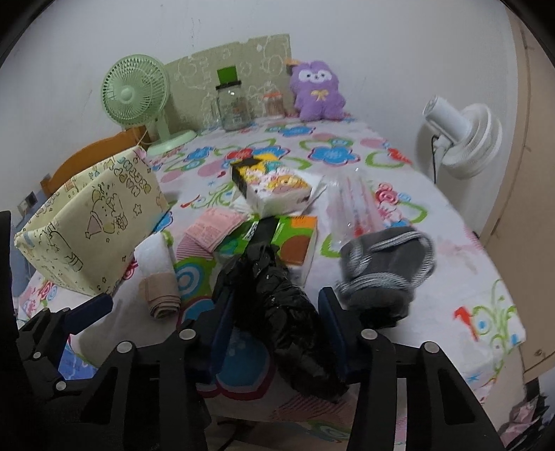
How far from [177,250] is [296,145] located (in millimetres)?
275

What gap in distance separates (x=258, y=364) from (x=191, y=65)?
789 millimetres

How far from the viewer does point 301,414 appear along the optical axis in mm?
84

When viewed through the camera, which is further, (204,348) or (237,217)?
(237,217)

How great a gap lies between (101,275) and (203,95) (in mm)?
667

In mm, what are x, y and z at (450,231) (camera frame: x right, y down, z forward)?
(171, 3, 165)

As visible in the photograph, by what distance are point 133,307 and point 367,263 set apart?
0.619 ft

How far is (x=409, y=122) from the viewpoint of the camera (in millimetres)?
618

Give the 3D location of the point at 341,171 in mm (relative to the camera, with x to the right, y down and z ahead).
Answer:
(85, -72, 276)

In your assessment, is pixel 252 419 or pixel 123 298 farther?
pixel 123 298

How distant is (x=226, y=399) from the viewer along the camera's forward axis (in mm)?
93

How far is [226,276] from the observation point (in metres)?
0.12

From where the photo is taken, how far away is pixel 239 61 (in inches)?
20.99

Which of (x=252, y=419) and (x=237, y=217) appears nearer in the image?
(x=252, y=419)

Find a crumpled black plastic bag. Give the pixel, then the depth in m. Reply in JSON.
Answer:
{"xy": [283, 306], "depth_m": 0.099}

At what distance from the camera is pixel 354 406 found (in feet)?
0.27

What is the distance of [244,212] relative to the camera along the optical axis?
7.67 inches

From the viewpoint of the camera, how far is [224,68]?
45.1 centimetres
